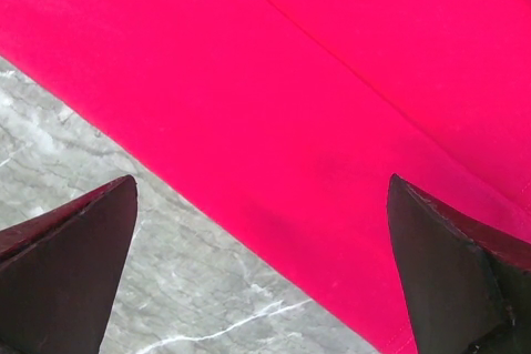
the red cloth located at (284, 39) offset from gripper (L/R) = 0.009 m right.
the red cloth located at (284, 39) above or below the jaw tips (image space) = Above.
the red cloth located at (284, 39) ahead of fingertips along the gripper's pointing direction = 0.094 m.
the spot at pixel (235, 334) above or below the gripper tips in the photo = Below.
